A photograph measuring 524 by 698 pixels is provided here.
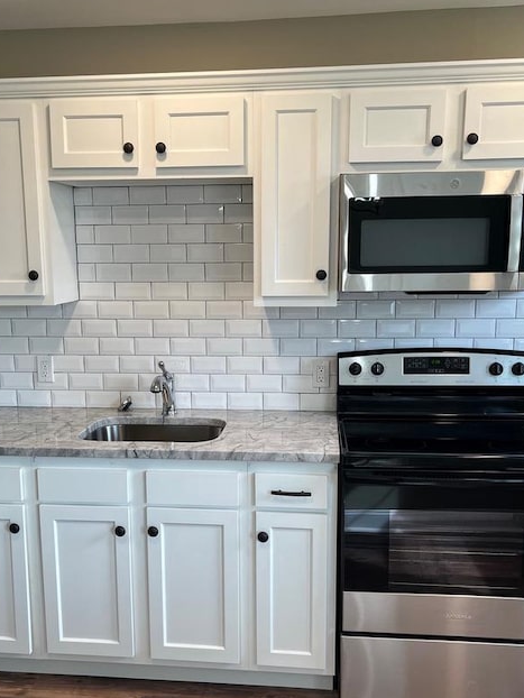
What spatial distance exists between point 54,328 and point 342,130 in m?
1.44

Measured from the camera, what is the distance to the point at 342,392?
9.21 ft

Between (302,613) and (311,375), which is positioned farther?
(311,375)

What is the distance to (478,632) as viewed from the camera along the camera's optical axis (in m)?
2.27

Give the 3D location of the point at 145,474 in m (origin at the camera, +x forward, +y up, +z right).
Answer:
(2.35, -0.44, -0.41)

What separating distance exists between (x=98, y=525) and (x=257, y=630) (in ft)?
2.22

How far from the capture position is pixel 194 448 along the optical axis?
2313 mm

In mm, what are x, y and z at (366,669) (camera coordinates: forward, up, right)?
(2312, -1100, 358)

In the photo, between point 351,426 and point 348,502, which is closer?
point 348,502

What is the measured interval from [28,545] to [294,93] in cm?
187

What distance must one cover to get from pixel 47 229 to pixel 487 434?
6.03 ft

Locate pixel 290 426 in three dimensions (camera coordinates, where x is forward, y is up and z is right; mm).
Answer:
(2605, -299, 107)

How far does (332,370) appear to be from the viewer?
2.85 metres

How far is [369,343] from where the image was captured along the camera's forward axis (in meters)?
2.83

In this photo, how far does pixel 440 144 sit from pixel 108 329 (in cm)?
150

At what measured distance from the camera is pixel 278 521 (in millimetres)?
2318

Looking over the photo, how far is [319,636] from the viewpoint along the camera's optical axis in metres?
2.36

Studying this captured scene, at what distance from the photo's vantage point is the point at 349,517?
7.47ft

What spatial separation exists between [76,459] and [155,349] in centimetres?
70

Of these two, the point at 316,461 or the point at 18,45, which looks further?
the point at 18,45

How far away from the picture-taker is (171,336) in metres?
2.90
